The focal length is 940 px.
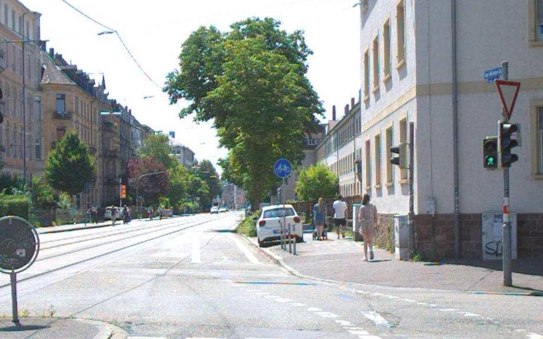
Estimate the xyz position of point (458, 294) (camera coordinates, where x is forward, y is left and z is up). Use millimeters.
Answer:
(16811, -3330, -2121)

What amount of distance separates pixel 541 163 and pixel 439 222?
273 centimetres

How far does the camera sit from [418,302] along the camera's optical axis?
15.2m

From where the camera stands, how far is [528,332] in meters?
11.8

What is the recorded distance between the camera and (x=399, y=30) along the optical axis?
26100 mm

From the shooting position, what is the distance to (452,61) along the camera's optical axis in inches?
911

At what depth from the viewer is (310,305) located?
14.4 metres

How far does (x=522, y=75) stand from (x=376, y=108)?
8.93 m

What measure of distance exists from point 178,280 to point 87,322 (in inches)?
301

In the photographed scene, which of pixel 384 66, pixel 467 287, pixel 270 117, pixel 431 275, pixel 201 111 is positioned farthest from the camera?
pixel 201 111

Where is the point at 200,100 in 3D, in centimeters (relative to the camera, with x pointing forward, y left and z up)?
(6081, 458, 424)

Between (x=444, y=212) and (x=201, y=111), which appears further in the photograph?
(x=201, y=111)

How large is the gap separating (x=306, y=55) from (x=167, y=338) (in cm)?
5406

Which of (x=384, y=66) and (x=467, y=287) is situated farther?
(x=384, y=66)

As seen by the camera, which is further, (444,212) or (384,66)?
(384,66)

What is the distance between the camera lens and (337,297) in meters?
15.7

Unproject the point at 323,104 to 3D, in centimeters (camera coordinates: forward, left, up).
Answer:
(6333, -350, 416)

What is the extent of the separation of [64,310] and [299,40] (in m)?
51.5

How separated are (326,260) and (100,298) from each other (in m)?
11.4

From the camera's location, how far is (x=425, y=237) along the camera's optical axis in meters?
23.2

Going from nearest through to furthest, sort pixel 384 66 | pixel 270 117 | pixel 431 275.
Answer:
pixel 431 275 < pixel 384 66 < pixel 270 117

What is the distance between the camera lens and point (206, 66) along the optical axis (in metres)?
61.0

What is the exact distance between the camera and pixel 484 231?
2254cm
